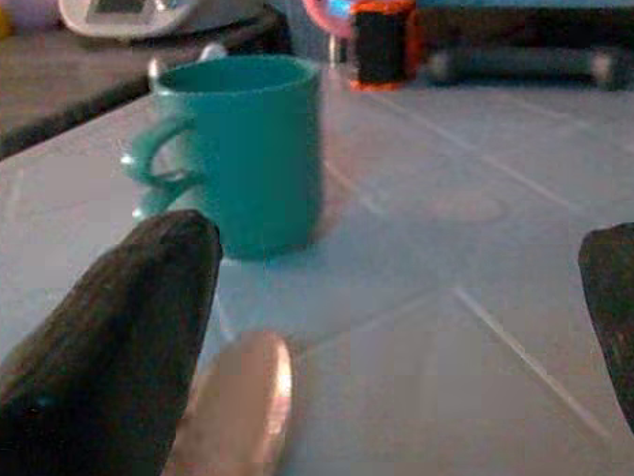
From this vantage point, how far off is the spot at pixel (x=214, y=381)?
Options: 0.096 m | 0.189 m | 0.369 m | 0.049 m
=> 0.189 m
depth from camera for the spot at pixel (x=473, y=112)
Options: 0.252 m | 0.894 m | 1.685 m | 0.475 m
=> 0.475 m
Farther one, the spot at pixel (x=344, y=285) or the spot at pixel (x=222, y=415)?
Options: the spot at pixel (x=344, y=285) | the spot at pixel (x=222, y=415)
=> the spot at pixel (x=344, y=285)
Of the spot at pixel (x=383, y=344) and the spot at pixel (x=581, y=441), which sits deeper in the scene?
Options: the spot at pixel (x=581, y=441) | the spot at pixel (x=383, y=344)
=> the spot at pixel (x=383, y=344)
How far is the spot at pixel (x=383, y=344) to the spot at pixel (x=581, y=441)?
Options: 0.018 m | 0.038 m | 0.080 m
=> 0.080 m
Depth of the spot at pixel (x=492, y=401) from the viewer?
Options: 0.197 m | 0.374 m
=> 0.197 m
